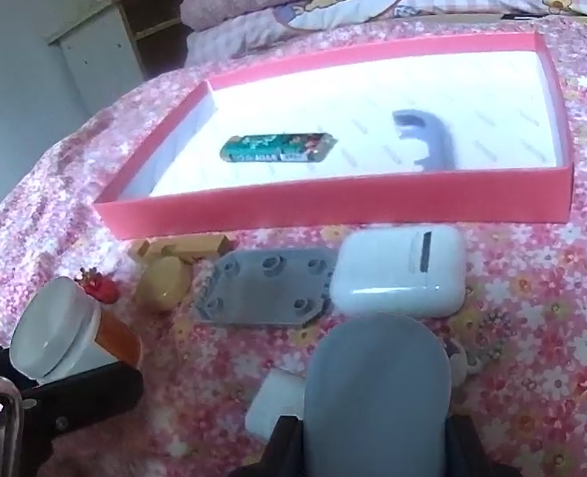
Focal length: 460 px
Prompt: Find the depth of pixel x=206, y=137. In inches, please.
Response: 14.6 in

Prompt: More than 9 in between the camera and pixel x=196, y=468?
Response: no

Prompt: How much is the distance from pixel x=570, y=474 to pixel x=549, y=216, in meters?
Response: 0.116 m

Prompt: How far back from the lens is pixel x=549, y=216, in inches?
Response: 7.2 in

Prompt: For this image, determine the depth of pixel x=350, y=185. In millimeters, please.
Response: 208 mm

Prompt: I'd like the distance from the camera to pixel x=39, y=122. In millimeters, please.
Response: 1454 mm

